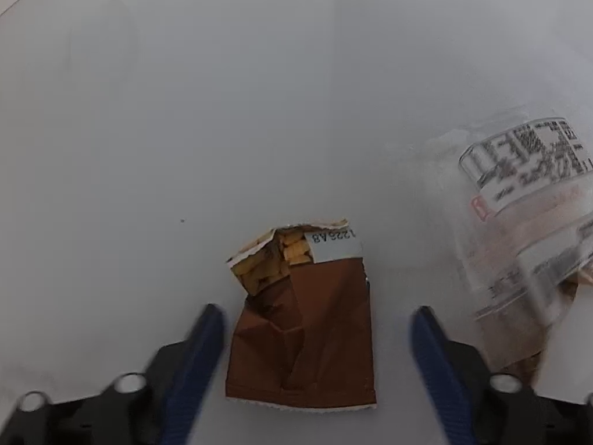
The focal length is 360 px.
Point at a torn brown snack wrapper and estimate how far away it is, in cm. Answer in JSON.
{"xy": [302, 336], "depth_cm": 10.7}
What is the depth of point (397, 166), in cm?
15.2
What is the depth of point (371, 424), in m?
0.115
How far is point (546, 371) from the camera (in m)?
0.119
